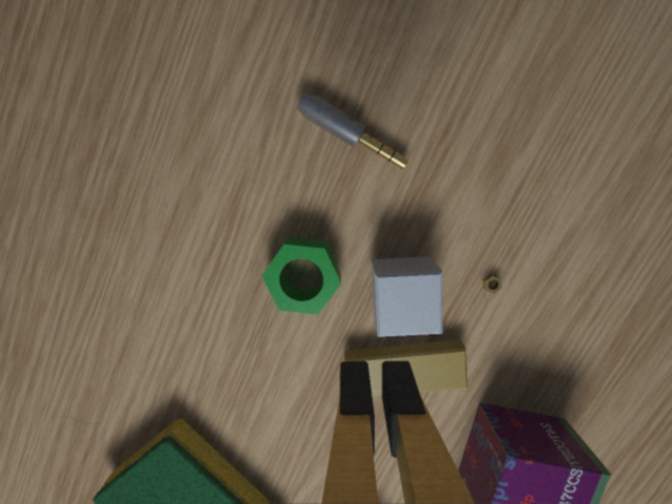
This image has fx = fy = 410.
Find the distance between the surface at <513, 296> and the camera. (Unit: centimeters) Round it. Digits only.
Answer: 25
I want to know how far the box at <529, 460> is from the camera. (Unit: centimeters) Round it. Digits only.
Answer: 22
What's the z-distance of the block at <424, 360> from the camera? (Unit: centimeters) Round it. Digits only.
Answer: 24
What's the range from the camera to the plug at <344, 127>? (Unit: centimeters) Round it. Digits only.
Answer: 21
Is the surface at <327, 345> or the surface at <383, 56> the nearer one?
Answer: surface at <383, 56>
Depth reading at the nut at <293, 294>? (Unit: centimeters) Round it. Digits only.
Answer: 24
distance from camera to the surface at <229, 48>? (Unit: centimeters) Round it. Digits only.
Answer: 22
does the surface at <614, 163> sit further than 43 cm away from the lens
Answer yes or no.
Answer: No.
